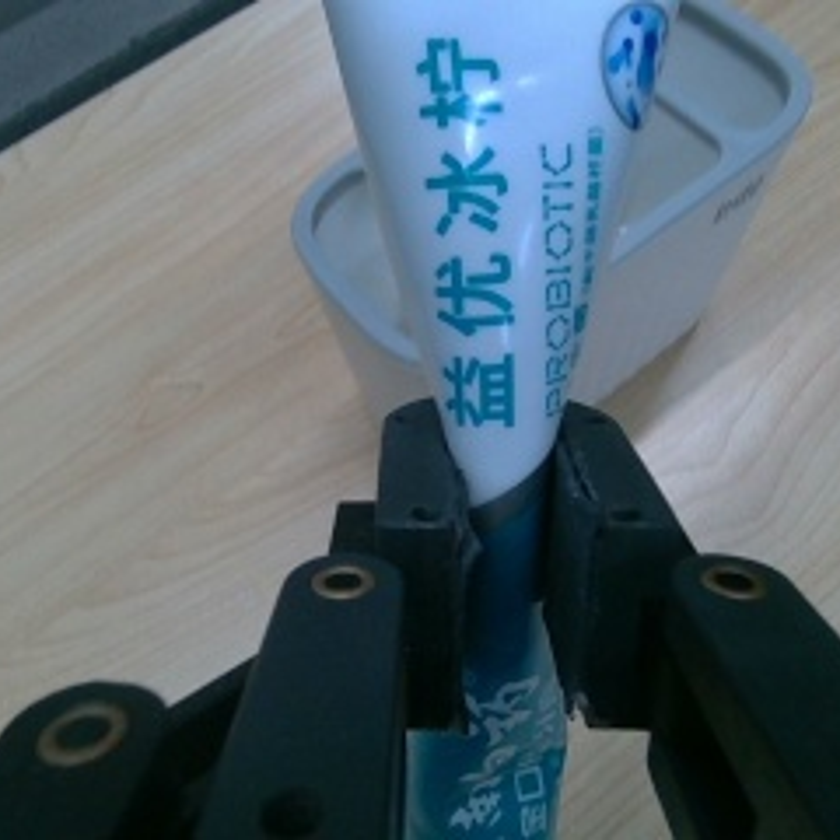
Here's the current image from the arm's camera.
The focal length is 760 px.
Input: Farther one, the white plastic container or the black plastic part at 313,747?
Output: white plastic container
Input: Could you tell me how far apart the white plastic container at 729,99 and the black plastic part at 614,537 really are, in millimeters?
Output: 199
